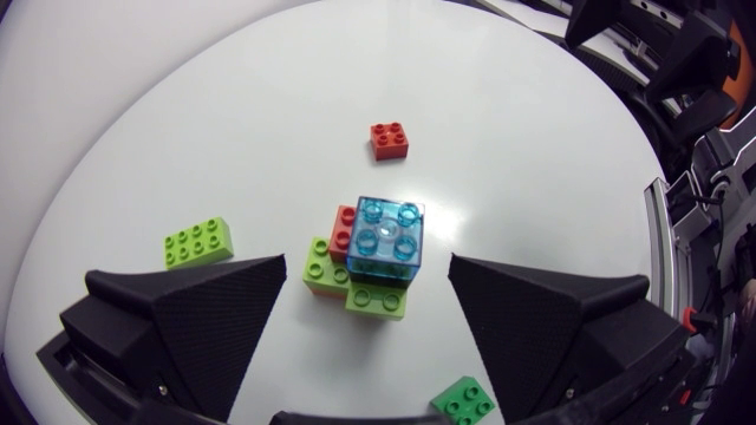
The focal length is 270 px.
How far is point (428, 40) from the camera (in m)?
0.435
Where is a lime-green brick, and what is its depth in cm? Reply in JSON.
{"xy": [197, 247], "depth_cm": 18.6}
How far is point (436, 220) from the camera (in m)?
0.226
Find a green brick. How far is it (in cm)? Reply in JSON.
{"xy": [373, 300], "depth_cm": 13.4}
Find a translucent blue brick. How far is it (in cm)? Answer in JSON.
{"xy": [384, 253], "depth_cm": 11.0}
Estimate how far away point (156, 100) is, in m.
0.351
